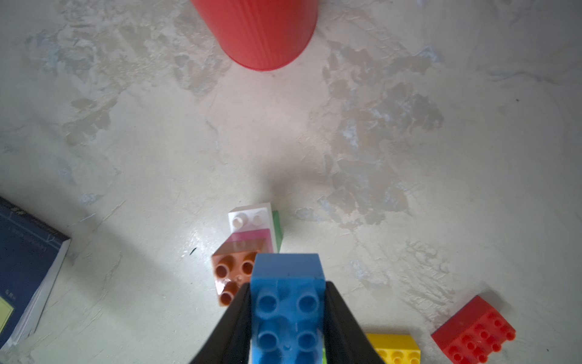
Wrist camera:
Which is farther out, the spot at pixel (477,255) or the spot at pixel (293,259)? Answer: The spot at pixel (477,255) sits farther back.
